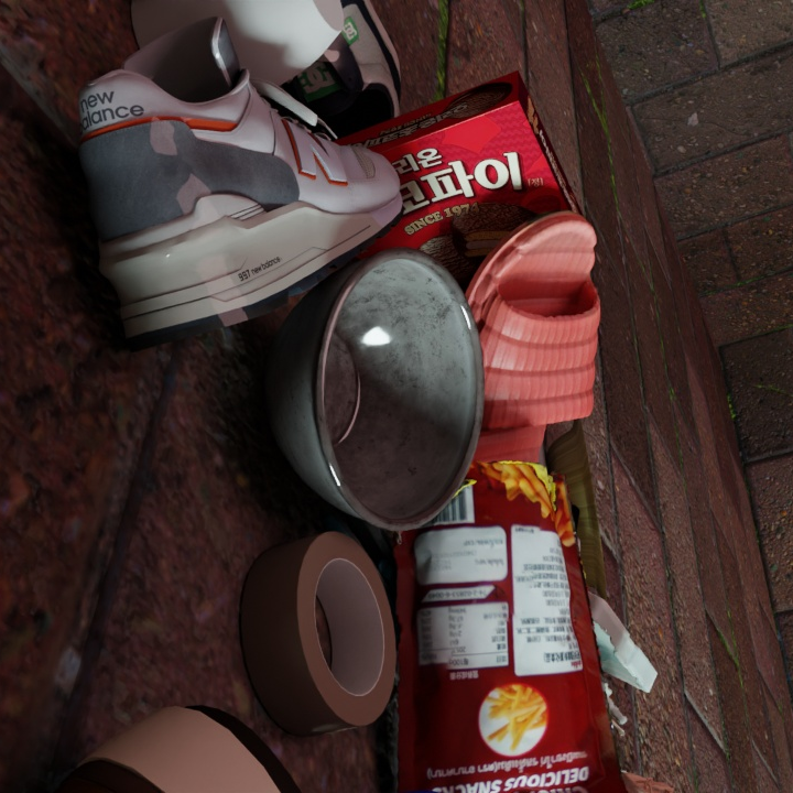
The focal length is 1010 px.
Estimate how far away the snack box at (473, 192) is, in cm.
66.7
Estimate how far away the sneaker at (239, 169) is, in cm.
49.2
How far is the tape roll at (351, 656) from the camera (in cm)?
49.1
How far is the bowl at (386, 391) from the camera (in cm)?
53.5
